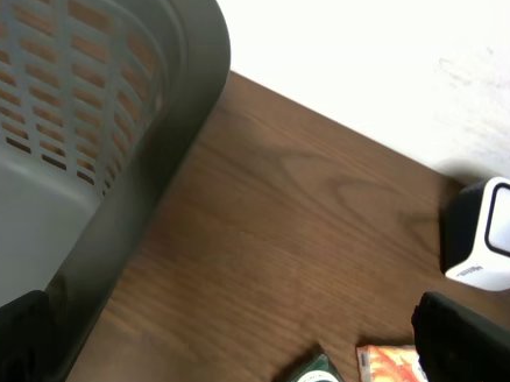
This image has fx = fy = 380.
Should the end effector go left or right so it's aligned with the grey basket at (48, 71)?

Left.

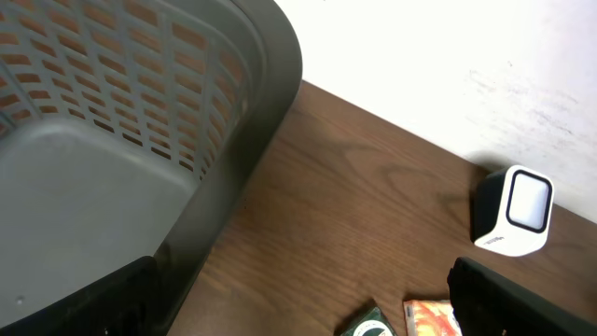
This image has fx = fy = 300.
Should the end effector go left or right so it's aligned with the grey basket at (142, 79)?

Left.

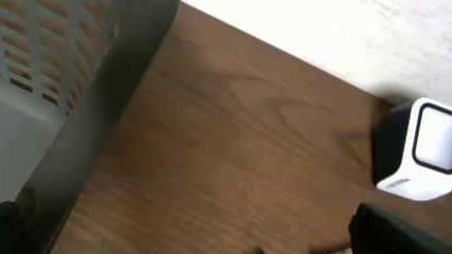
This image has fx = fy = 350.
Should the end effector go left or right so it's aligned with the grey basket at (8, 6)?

Left.

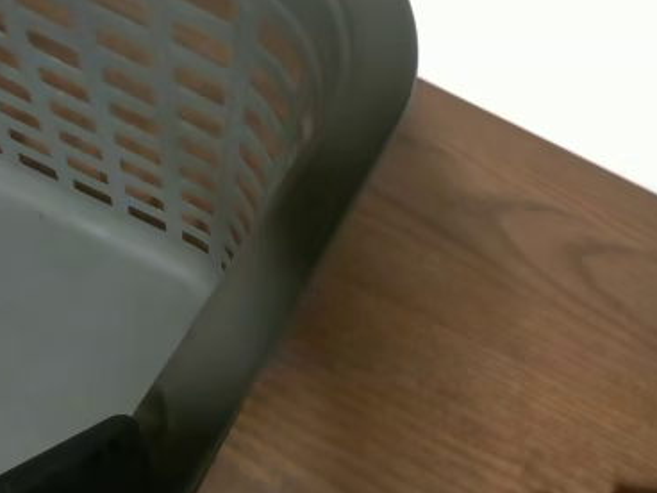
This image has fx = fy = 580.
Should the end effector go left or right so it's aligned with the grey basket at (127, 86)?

Left.

